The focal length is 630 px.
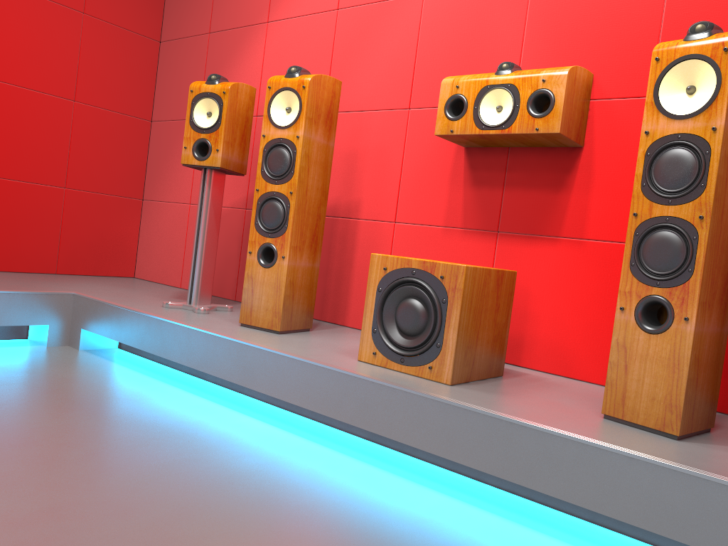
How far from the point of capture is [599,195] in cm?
223

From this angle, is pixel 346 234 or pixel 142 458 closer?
pixel 142 458

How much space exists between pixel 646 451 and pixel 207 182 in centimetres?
209

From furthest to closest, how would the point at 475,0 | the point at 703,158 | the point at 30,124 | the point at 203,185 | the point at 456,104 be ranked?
the point at 30,124 > the point at 203,185 > the point at 475,0 > the point at 456,104 > the point at 703,158

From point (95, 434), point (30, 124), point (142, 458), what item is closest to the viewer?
point (142, 458)

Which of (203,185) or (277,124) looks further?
(203,185)

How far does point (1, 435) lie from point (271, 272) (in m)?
1.08

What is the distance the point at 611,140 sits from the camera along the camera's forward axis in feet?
7.25

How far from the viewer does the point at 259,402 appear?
237 centimetres

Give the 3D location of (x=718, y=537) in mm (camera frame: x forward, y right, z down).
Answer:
(1265, 711, 531)

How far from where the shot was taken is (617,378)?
1.66 meters

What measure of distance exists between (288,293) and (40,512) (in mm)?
1284

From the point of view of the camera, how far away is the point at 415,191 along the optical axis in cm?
272

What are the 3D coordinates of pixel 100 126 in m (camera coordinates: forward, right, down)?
(3.75, -1.57, -0.87)

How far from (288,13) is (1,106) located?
1.59 m

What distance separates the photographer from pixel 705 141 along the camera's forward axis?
1.54 m

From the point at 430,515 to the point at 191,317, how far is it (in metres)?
1.44

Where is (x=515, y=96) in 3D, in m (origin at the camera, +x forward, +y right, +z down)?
(2.19, 0.53, -0.61)

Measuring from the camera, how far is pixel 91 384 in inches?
91.2

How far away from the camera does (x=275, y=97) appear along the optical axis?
248cm

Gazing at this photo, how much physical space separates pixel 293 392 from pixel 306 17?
2.04 metres

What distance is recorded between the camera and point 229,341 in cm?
222

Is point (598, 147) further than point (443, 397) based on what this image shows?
Yes
